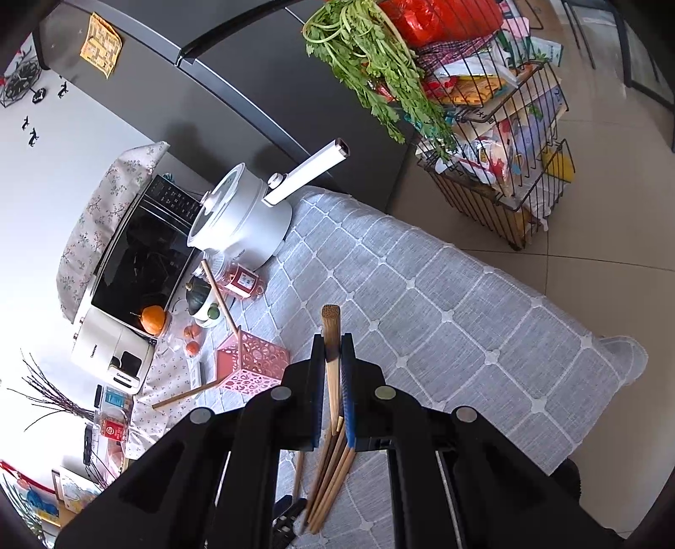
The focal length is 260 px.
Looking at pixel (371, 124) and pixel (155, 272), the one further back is pixel (371, 124).
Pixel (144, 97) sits 506 millimetres from the camera.
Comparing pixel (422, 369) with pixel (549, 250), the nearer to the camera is pixel (422, 369).
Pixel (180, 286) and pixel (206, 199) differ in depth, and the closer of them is pixel (206, 199).
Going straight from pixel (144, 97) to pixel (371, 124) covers 772 millimetres.
